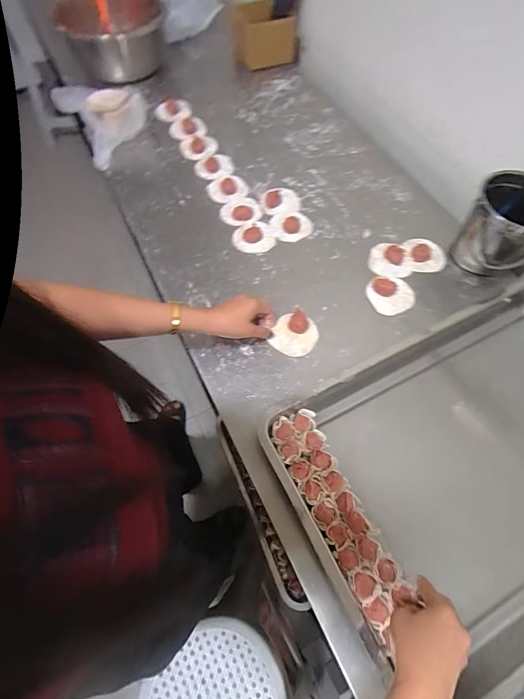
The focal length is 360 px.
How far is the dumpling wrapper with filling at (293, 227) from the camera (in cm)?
73.1
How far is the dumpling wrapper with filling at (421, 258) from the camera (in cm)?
69.4
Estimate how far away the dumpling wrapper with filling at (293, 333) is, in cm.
61.9
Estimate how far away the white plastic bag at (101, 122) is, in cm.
84.1
